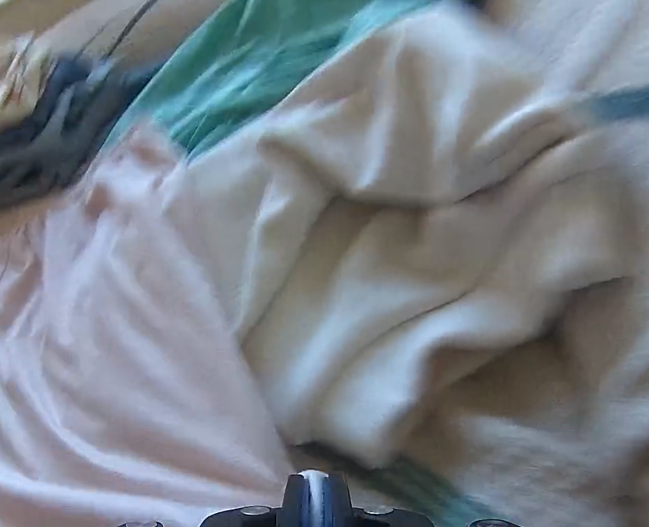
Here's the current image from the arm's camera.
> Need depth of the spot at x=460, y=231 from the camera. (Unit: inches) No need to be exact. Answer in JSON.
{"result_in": 8}
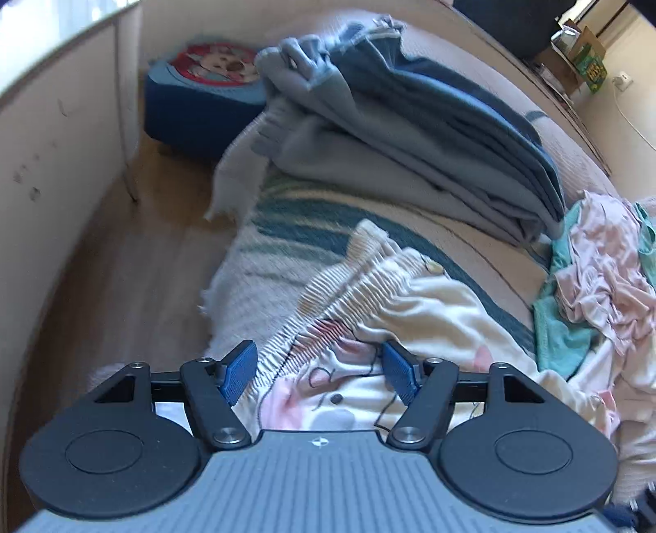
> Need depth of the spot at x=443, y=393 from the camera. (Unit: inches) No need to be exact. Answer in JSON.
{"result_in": 3}
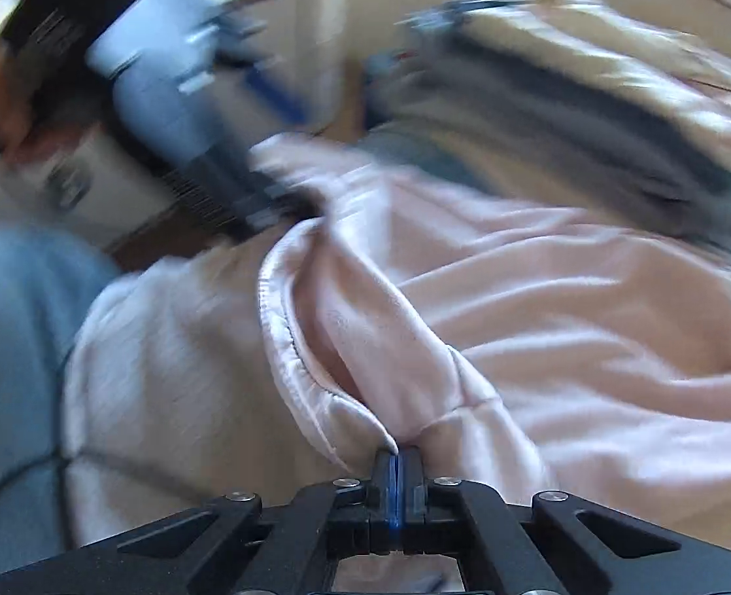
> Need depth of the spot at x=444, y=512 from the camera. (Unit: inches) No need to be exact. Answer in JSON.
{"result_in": 4}
